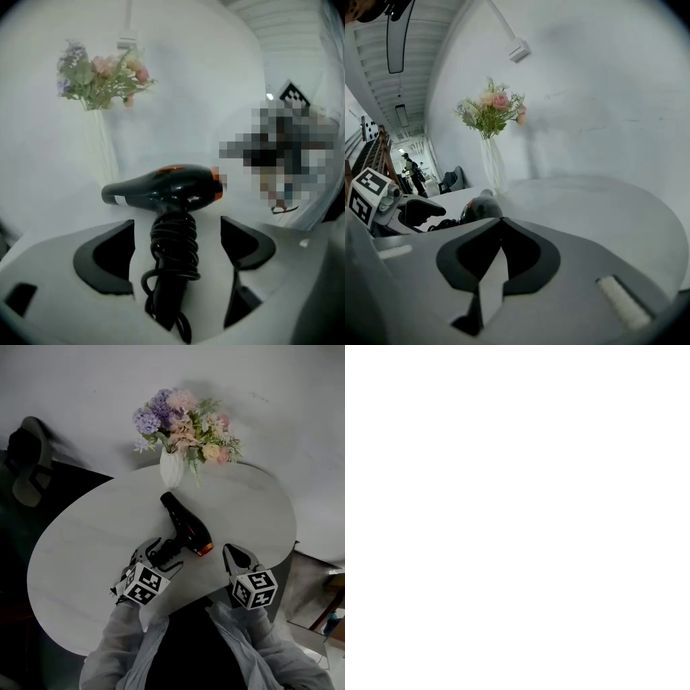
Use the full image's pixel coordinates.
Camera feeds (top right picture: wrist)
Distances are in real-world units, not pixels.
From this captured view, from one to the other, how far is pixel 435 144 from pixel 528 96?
242.7 cm

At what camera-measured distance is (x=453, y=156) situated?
121.6 cm

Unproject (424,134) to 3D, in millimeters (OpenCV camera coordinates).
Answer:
(-3627, -1529, 2906)

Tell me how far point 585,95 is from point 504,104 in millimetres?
280

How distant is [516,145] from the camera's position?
519 millimetres

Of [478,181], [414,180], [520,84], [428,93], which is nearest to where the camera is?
[520,84]

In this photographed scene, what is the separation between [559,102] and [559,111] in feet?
0.11

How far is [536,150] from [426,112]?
2.97 metres

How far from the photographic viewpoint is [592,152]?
12.82 inches

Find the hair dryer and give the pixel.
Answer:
[479, 205]

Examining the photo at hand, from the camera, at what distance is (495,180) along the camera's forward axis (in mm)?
350

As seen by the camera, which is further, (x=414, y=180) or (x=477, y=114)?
(x=414, y=180)

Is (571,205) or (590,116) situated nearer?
(571,205)

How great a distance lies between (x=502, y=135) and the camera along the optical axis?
21.80 inches

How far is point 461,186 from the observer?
3.635ft

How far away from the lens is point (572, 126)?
335 mm

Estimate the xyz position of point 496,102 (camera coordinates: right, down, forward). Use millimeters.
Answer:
(-45, -168, 212)

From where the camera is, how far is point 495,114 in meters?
0.26
